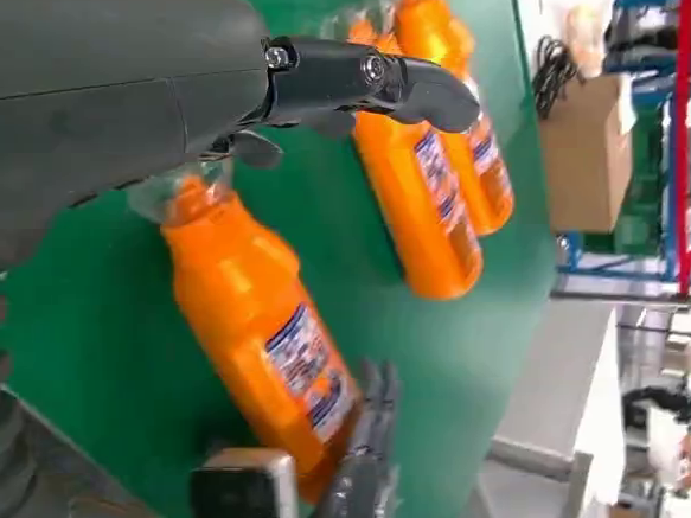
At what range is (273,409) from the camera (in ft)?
1.043

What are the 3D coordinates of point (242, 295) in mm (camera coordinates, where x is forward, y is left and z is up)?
(293, 59, -21)

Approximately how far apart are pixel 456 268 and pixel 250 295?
10.16 inches

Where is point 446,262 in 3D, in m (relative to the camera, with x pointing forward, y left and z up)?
(0.484, -0.096, -0.004)

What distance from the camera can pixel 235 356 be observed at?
11.92 inches

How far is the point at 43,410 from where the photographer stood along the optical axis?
266 mm

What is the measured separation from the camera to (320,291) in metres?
0.437

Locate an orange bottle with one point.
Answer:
[258,325]

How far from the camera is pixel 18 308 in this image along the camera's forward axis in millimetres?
254

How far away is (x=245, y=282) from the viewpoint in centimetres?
29.4

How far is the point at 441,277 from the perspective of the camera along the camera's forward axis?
0.492m

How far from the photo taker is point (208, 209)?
11.04 inches

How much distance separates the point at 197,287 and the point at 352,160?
0.217 meters
